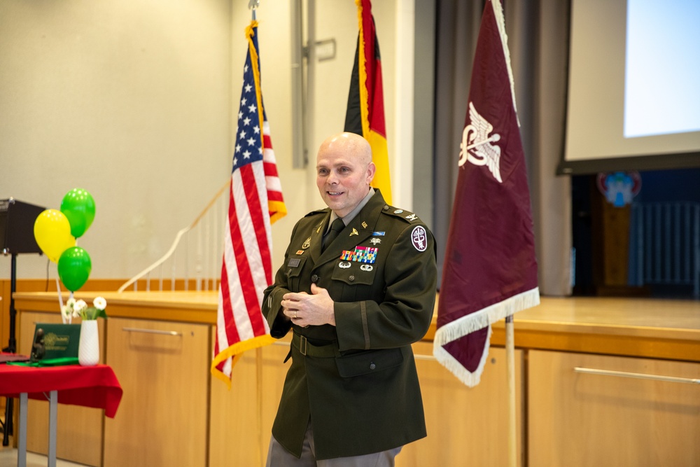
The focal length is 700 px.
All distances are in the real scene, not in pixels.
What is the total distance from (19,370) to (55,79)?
3.28 m

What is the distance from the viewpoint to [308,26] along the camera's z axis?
5.84 m

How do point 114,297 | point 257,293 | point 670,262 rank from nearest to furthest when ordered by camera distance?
point 257,293, point 114,297, point 670,262

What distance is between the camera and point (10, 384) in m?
2.64

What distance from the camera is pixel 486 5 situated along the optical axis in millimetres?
2395

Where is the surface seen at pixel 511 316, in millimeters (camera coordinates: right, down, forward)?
(539, 276, 2344)

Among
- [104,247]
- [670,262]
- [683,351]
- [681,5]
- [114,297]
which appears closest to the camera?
[683,351]

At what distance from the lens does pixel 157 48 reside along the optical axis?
5969 mm

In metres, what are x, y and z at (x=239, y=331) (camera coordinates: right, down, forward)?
(-0.45, 0.40, 2.88)

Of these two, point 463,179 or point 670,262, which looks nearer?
point 463,179

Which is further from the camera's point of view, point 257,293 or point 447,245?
point 257,293

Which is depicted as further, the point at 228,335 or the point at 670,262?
the point at 670,262

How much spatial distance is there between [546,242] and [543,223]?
5.8 inches

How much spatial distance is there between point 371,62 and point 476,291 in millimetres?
1268

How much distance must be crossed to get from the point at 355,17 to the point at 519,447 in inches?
154

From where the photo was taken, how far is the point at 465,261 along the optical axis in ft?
7.56

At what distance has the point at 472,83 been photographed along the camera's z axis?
243 centimetres

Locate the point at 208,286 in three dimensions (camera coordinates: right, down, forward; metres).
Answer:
(-1.25, 0.46, 6.21)

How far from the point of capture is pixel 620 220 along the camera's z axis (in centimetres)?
684

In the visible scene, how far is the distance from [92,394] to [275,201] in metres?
1.15

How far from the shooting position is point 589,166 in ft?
16.7

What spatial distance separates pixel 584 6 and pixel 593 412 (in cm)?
359

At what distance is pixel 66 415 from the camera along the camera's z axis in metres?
3.91
